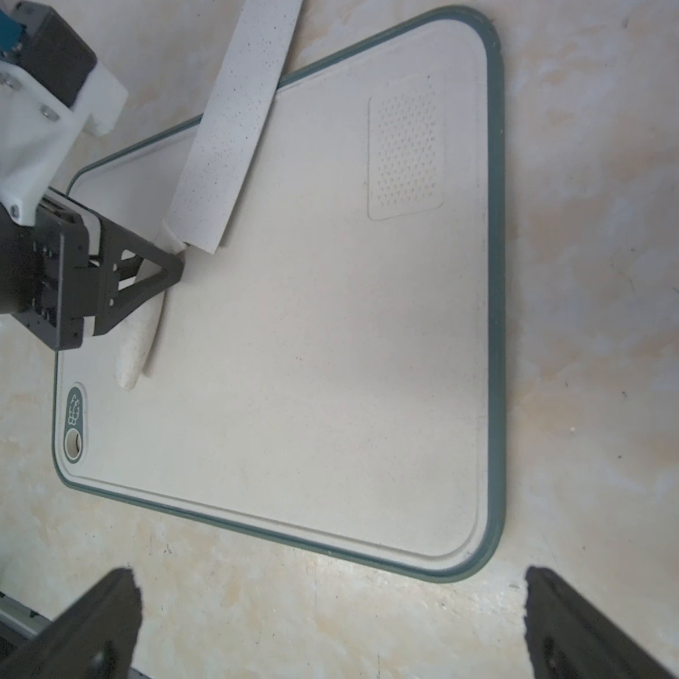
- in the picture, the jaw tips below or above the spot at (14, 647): above
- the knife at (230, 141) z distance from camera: 28.1 centimeters
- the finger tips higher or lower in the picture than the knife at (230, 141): lower
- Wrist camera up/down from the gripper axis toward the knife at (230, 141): up
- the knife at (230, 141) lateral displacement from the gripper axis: 7.9 centimeters left
